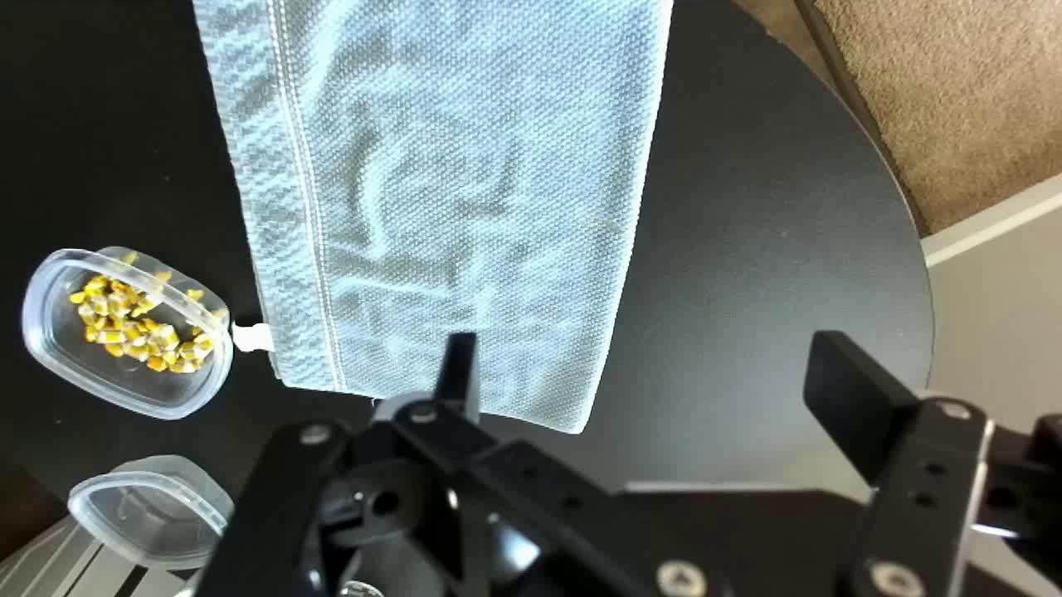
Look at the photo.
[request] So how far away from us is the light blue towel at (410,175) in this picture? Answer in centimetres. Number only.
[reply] 49.4
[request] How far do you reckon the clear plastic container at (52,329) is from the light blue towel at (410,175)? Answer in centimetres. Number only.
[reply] 38.2
